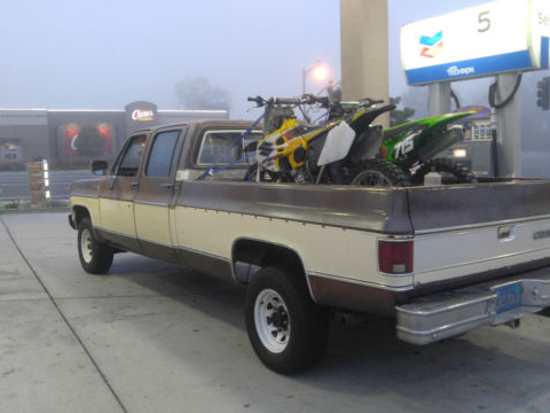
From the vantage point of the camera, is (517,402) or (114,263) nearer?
(517,402)

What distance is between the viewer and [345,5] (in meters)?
8.36

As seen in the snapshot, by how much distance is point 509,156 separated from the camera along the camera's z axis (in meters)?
8.45

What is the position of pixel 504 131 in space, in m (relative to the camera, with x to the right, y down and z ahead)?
(3.54, -1.16, 8.25)

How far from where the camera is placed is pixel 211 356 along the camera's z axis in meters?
4.39

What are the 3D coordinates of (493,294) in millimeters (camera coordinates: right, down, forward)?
(1354, 544, 3326)

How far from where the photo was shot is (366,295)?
3.27 metres

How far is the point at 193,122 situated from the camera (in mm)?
5618

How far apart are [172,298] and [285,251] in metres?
2.63

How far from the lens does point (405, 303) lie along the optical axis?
318cm

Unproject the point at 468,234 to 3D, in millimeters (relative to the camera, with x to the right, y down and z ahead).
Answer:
(1214, 177, 3376)

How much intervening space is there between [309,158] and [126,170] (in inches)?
109

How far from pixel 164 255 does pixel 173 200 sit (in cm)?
64

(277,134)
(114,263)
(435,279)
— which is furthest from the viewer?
(114,263)

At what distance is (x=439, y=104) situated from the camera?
28.6ft

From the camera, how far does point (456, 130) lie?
478cm

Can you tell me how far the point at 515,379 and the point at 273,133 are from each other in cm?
277

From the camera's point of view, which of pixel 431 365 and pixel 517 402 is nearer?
pixel 517 402

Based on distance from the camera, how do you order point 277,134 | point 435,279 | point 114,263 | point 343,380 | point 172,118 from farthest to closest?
point 172,118, point 114,263, point 277,134, point 343,380, point 435,279

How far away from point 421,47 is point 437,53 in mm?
326

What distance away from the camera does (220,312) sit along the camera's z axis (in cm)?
562

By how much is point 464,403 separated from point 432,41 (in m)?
6.47
